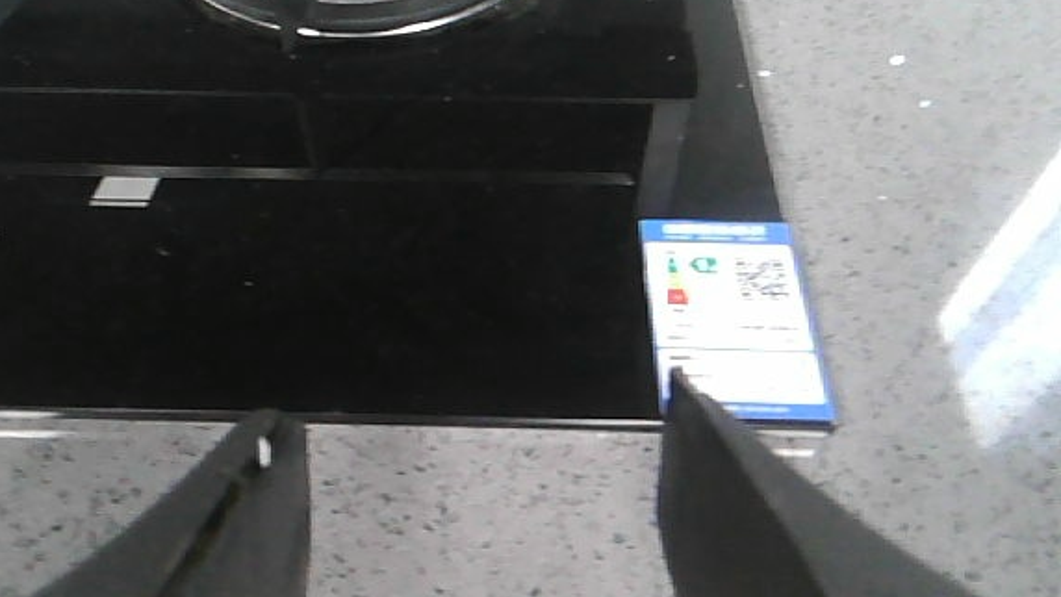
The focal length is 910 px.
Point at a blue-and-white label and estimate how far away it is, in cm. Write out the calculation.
Pixel: (729, 314)
Edges: (654, 333), (807, 313)
Size in the image = √((807 − 654)² + (333 − 313)²) = 154 px
True size ≈ 4.5 cm
Distance = focal length × true size / size in the image = 910 × 4.5 / 154 = 26.6 cm
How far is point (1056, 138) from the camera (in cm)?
31.5
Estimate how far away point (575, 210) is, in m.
0.290
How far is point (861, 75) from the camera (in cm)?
33.3
